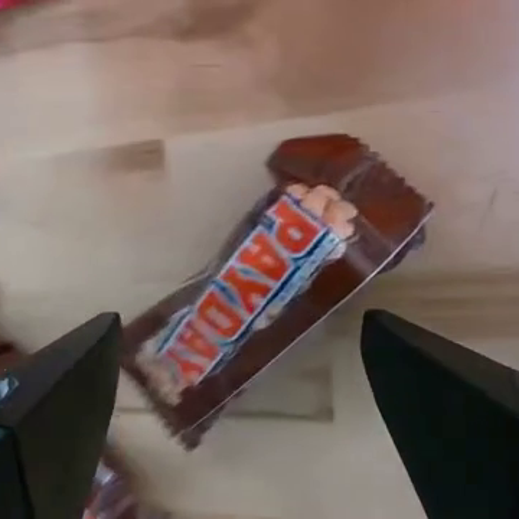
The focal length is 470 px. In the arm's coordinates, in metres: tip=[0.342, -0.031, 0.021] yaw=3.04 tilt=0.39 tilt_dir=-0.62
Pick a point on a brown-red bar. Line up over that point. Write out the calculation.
Brown-red bar: at (270, 294)
Where the gripper would land: (258, 331)
Gap right in the picture ≈ 0.002 m
Gap up in the picture ≈ 0.009 m
Picture right, in the arm's axes = (cos(yaw), sin(yaw)) = (cos(3.04), sin(3.04)) = (-0.995, 0.101)
Picture up, in the arm's axes = (-sin(yaw), cos(yaw)) = (-0.101, -0.995)
Move = gap right * picture right + gap up * picture up = 0.002 * (-0.995, 0.101) + 0.009 * (-0.101, -0.995) = (-0.003, -0.009) m
New position = tip + move = (0.342, -0.031) + (-0.003, -0.009) = (0.339, -0.040) m
Distance to move = sqrt((-0.003)^2 + (-0.009)^2) = 0.009 m
Lined up before moving (within 0.02 m)? 0.009 < 0.02, so yes
